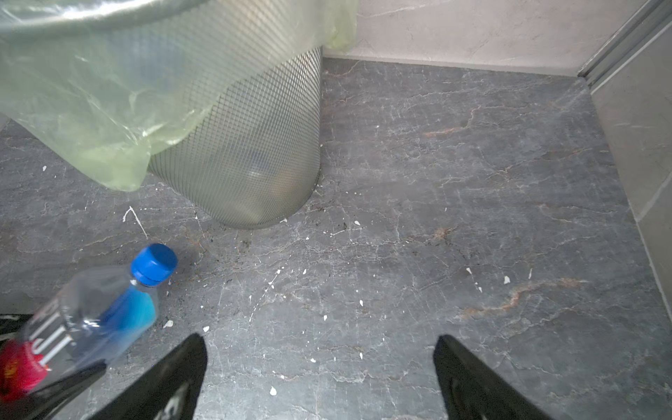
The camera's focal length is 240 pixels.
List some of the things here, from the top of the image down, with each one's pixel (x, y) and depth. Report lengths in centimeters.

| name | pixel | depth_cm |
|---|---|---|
| green plastic bag | [109, 86] | 11.1 |
| metal mesh trash can | [254, 161] | 21.4 |

